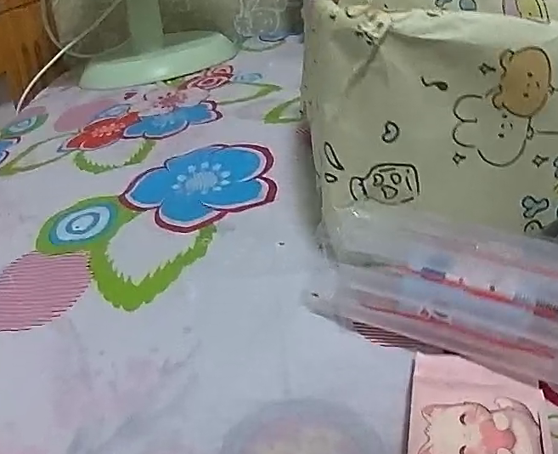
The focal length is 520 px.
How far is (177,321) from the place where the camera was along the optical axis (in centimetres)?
18.4

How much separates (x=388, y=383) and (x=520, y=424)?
0.043 m

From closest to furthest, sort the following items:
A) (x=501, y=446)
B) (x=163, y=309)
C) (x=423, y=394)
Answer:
(x=501, y=446), (x=423, y=394), (x=163, y=309)

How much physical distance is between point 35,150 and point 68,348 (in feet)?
0.805

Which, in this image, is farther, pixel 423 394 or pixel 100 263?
pixel 100 263

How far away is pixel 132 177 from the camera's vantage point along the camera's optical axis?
29.7 centimetres

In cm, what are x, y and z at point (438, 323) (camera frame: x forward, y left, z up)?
(14.7, -4.7, -2.8)

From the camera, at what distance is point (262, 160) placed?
298mm

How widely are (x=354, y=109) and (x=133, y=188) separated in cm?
16.1

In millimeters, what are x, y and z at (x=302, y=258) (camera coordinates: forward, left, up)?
(210, -10, -13)

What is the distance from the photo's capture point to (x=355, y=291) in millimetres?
166

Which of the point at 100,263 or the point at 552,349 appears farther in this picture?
the point at 100,263

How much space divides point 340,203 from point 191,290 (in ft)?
0.215

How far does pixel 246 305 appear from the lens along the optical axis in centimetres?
18.8

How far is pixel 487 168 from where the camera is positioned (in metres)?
0.173

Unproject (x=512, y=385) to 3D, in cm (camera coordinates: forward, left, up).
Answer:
(13.7, -6.8, -4.5)

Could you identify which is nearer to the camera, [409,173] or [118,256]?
[409,173]

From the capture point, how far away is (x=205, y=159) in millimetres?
305

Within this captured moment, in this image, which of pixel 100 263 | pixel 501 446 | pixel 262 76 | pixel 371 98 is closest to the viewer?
pixel 501 446

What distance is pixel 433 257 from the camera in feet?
0.494

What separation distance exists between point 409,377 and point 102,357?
105 millimetres

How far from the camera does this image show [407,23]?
14.5 cm

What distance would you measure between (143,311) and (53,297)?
47 mm
